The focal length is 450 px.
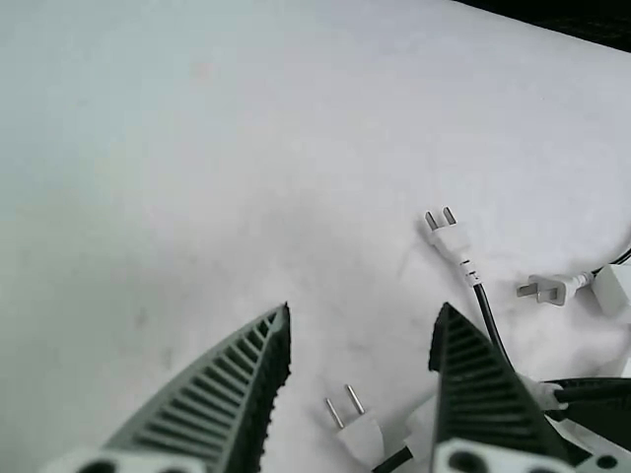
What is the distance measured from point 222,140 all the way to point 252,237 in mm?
61

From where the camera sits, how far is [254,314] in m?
0.222

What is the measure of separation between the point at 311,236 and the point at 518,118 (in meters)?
0.150

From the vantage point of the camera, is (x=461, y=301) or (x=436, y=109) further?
(x=436, y=109)

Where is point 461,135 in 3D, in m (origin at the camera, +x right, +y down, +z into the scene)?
(0.093, -0.057, 0.266)

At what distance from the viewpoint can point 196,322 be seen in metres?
0.218

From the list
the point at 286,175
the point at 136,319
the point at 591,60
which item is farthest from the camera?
the point at 591,60

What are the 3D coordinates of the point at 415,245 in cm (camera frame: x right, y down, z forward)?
(5.9, 0.8, 24.0)

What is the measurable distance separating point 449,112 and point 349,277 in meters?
0.121

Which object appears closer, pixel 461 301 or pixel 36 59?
pixel 461 301

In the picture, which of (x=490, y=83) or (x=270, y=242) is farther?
(x=490, y=83)

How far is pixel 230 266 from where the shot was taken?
0.751 feet

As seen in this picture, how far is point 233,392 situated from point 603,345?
21.6 cm

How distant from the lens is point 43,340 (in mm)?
210

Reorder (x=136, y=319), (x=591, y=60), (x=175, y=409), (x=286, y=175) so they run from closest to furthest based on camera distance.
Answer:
(x=175, y=409) < (x=136, y=319) < (x=286, y=175) < (x=591, y=60)

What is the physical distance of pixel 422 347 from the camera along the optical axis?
0.729ft

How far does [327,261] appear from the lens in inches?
9.21

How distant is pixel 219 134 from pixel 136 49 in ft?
0.255

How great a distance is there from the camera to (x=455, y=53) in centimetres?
28.8

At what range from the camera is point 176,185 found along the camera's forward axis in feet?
0.796

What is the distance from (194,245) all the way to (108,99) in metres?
0.104

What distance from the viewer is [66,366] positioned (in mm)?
207

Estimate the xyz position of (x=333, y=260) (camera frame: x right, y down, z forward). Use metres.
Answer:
(0.015, 0.015, 0.234)
